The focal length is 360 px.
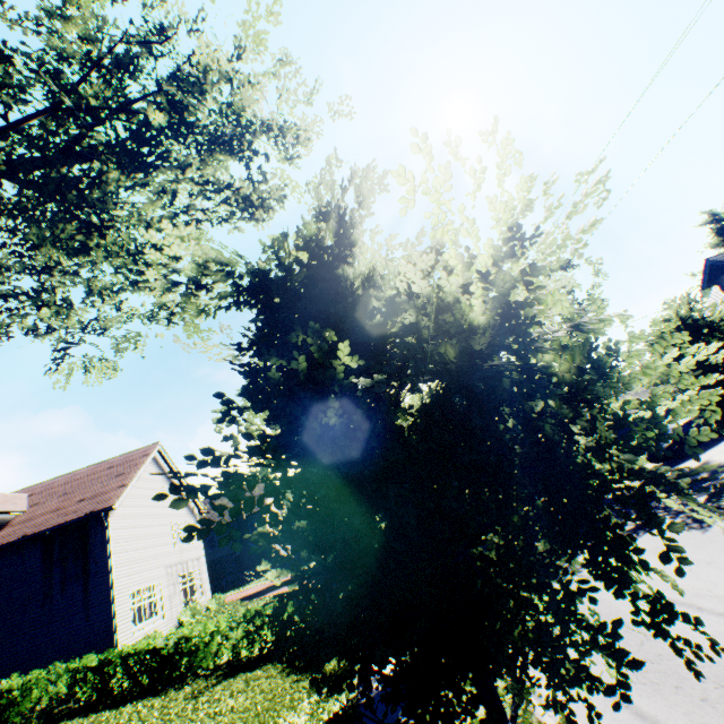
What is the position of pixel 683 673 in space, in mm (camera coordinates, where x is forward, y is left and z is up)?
(5496, -4886, -4732)

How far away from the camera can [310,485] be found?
2.82m

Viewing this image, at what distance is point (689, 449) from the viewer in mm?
1785

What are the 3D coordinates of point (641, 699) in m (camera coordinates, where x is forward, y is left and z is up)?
(5.32, -4.11, -4.96)

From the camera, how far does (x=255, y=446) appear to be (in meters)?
2.95

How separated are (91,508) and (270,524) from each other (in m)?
21.2

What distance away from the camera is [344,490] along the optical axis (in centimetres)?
284

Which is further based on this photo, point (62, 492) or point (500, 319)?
point (62, 492)

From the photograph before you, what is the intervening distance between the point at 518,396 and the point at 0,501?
94.6 ft

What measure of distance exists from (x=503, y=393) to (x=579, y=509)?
0.84 metres

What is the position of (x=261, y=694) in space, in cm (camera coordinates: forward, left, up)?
(997, 276, -914)

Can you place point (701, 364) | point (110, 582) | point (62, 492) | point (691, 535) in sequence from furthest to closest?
point (62, 492) → point (110, 582) → point (701, 364) → point (691, 535)

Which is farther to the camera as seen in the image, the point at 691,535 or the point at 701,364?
the point at 701,364

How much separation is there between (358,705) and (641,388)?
1760 inches

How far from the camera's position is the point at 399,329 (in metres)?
3.64

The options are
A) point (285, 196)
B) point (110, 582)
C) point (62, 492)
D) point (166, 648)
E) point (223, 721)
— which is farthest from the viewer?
point (62, 492)

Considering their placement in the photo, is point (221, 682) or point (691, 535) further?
point (221, 682)

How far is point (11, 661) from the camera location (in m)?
16.5

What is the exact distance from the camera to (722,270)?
85.3ft

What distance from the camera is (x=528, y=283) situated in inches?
80.0

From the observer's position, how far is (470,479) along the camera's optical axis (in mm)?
2457

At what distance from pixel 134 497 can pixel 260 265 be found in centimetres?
2329

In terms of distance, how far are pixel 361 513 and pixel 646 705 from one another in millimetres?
6261
